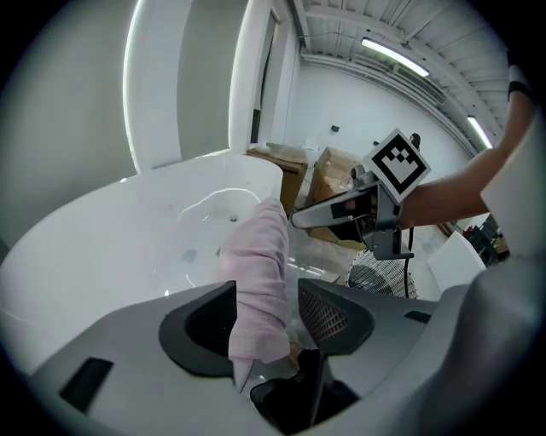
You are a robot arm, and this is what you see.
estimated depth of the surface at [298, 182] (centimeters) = 94
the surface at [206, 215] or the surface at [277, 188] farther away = surface at [206, 215]
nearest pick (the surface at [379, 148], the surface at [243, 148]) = surface at [379, 148]
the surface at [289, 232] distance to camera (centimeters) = 107
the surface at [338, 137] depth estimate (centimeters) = 265
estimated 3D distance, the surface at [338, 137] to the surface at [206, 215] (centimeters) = 340
